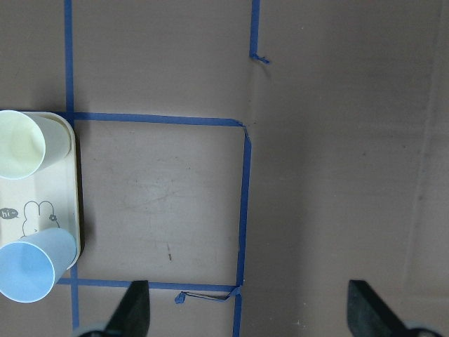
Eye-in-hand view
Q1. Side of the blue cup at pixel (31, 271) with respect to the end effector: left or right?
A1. Left, judging by the image.

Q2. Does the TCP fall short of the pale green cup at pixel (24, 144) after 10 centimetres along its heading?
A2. yes

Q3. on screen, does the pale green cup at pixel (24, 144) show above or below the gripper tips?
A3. The pale green cup at pixel (24, 144) appears above the gripper tips in the image.

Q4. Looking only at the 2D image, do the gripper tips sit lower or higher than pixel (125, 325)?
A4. In the 2D image, the gripper tips appear higher than pixel (125, 325).

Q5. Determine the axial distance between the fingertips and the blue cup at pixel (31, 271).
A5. I'd say 25.9 centimetres.

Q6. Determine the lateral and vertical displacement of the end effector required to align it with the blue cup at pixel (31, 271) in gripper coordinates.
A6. The gripper should go 27.3 centimetres to the left and 10.8 centimetres down.

